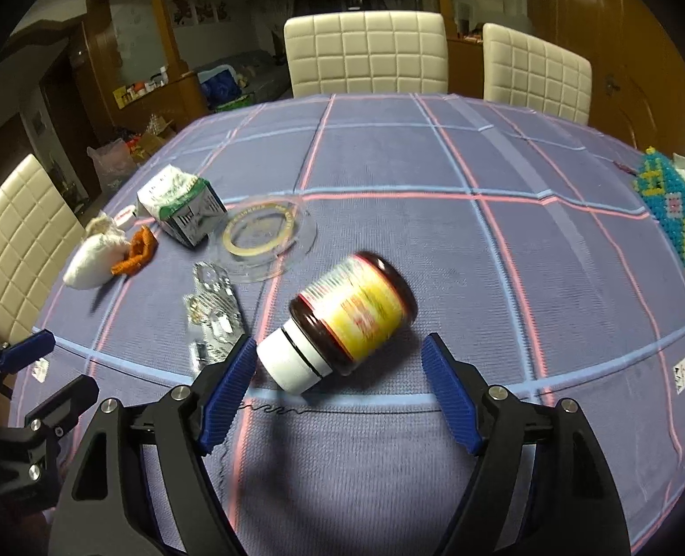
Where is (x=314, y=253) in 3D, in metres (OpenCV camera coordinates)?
(-0.019, -0.016, 0.182)

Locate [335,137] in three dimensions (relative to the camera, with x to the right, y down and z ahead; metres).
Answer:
(-0.009, -0.172, 0.300)

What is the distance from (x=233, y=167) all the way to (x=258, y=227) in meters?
0.133

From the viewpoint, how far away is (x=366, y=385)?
0.125 m

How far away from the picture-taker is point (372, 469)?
0.099 meters

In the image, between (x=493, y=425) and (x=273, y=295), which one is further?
(x=273, y=295)

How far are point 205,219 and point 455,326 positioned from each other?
0.649 feet

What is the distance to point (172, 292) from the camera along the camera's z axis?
0.173 metres

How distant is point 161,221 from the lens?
0.182m

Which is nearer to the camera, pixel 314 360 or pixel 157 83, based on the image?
pixel 314 360

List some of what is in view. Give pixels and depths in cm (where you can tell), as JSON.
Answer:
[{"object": "white cap", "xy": [290, 359], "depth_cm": 9.9}, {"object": "black thread", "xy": [278, 410]}, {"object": "beaded box", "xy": [667, 206]}]

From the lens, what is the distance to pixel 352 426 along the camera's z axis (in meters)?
0.113

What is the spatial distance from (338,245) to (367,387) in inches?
3.88

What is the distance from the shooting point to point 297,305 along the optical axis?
0.109 metres

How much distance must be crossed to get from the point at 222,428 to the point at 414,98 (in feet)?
1.739

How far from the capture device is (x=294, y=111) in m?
0.395

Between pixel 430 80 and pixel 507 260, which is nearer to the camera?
pixel 507 260

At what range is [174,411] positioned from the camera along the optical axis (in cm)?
6.2
